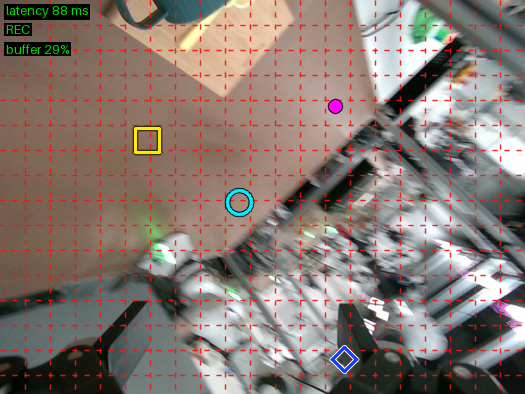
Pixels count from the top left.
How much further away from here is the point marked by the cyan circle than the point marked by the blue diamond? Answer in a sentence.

The difference in camera distance, the point marked by the cyan circle minus the point marked by the blue diamond, is 4.2 ft.

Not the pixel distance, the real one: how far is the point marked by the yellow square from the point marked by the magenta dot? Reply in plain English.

Straight-line distance, the point marked by the yellow square to the point marked by the magenta dot: 2.6 ft.

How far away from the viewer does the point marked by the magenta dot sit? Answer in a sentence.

The point marked by the magenta dot is at a depth of 4.2 ft.

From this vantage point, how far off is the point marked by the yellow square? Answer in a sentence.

The depth of the point marked by the yellow square is 2.4 ft.

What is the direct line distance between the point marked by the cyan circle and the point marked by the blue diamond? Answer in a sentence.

As the crow flies, the point marked by the cyan circle to the point marked by the blue diamond is 4.3 ft.

